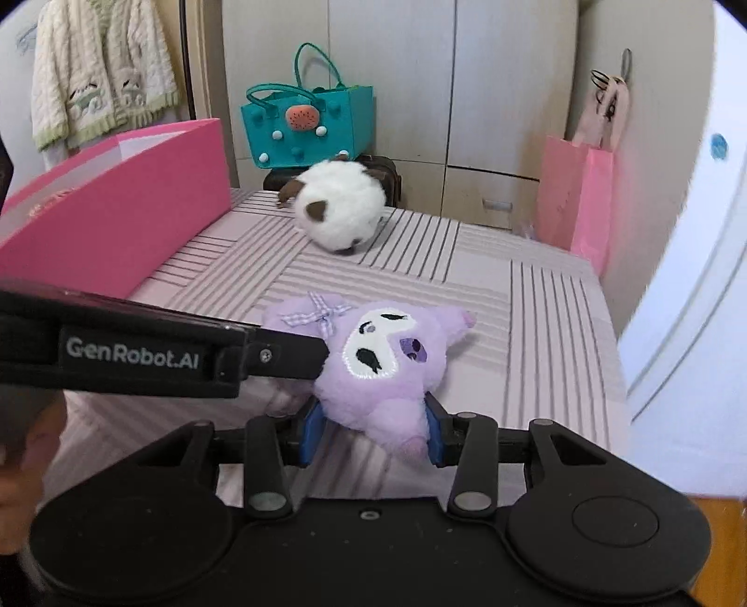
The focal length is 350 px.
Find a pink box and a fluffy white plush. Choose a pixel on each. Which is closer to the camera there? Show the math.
Pink box: at (116, 210), depth ≈ 21.4 cm
Fluffy white plush: at (341, 210), depth ≈ 26.6 cm
Compare the depths: 21.4 < 26.6
Closer: pink box
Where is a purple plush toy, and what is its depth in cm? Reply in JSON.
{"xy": [387, 374], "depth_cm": 13.6}
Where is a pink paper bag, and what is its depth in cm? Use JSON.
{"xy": [577, 195], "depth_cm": 53.5}
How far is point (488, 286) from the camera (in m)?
0.271
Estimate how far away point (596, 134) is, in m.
0.529
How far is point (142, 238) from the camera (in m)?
0.252
